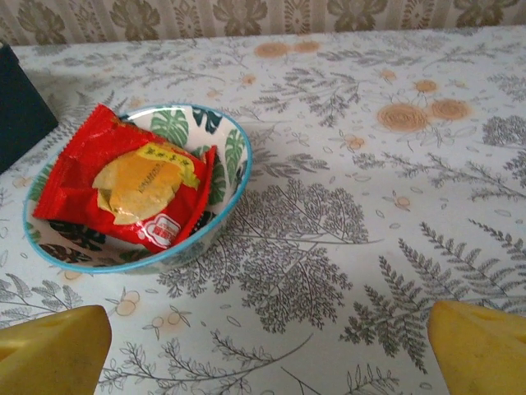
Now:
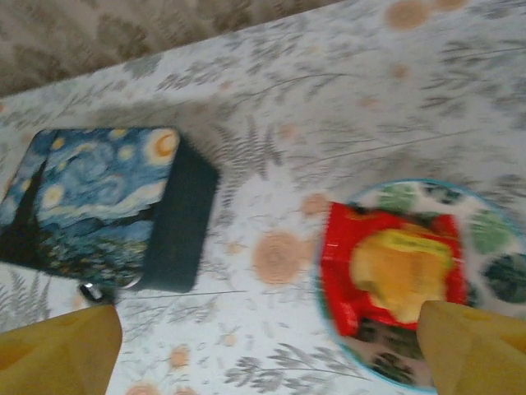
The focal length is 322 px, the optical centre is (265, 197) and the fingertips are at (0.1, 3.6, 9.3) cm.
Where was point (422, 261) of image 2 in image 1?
[160, 168]
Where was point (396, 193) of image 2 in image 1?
[171, 118]
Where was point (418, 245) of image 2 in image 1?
[165, 156]
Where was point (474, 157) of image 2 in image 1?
[280, 139]
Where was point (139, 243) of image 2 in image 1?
out of view
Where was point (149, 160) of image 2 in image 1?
out of view
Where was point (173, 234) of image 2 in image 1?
out of view
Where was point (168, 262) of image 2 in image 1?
out of view
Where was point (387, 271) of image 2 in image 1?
[125, 173]
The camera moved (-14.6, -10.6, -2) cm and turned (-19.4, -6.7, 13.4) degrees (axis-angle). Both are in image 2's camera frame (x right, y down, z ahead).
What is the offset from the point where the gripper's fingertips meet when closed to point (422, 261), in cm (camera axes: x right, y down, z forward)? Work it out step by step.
Match in image 1: (160, 168)
Lens distortion: small
Corrected for the turn = (160, 168) rotated by (19.4, 6.7, -13.4) degrees = (177, 77)
Disparity in x = 177 − 422 = -245 px
Pixels from centre = 177 − 265 = -88 px
Depth = (focal length × move right − pixels from centre × move ahead) ÷ disparity = (322 × (-14.6) − (-88) × (-2)) ÷ (-245) = (-4701.2 − 176) ÷ (-245) = -4877.2 ÷ (-245) = 19.9 cm
Right of the camera = (x − centre x) × depth ÷ focal length = (422 − 265) × 19.9 ÷ 322 = 9.7 cm
Down from the camera = (y − centre y) × depth ÷ focal length = (261 − 197) × 19.9 ÷ 322 = 4.0 cm
Offset = (right, down, depth) − fingertips = (9.7, 4.0, 19.9) − (0.1, 3.6, 9.3) = (9.6, 0.4, 10.6) cm
Would closing now pinch that exact spot? no
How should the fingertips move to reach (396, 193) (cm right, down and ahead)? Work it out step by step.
Match in image 1: (171, 118)
Lens distortion: small
Corrected for the turn = (171, 118) rotated by (19.4, 6.7, -13.4) degrees = (170, 17)
Disparity in x = 170 − 396 = -226 px
Pixels from centre = 170 − 265 = -95 px
Depth = (focal length × move right − pixels from centre × move ahead) ÷ disparity = (322 × (-14.6) − (-95) × (-2)) ÷ (-226) = (-4701.2 − 190) ÷ (-226) = -4891.2 ÷ (-226) = 21.6 cm
Right of the camera = (x − centre x) × depth ÷ focal length = (396 − 265) × 21.6 ÷ 322 = 8.8 cm
Down from the camera = (y − centre y) × depth ÷ focal length = (193 − 197) × 21.6 ÷ 322 = -0.3 cm
Offset = (right, down, depth) − fingertips = (8.8, -0.3, 21.6) − (0.1, 3.6, 9.3) = (8.7, -3.9, 12.3) cm
Would closing now pinch that exact spot? no
